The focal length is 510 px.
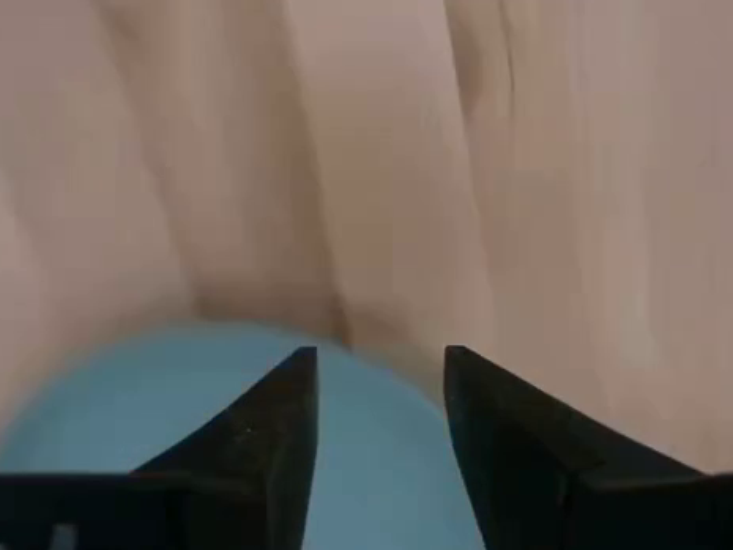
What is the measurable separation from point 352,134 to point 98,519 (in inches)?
4.94

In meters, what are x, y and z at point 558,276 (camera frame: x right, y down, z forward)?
(0.057, 0.001, 0.155)

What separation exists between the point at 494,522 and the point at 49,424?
5.93 inches

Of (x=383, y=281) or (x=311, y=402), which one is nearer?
(x=311, y=402)

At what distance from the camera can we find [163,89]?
143 millimetres

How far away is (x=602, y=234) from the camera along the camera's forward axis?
152 millimetres

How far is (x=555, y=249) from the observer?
0.15 meters

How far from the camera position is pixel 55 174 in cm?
14.9

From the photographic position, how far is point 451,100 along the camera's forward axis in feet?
0.47

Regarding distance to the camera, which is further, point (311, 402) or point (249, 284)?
point (249, 284)

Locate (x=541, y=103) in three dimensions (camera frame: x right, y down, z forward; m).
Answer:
(0.048, -0.047, 0.143)

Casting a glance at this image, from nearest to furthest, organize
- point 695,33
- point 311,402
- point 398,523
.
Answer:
point 311,402, point 695,33, point 398,523

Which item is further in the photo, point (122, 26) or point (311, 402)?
point (122, 26)

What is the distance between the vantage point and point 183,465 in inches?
2.35

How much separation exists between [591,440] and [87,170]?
148mm

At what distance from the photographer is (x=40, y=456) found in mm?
166

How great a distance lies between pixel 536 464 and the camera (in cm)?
6.7

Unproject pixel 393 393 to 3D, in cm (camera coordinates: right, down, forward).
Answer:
(0.8, 3.6, 15.7)

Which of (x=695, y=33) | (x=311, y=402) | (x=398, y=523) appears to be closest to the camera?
(x=311, y=402)

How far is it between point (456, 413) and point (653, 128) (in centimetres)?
10.3

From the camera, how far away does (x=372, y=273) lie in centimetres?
15.6

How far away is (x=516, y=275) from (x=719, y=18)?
0.08 m

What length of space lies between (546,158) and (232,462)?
0.400 ft
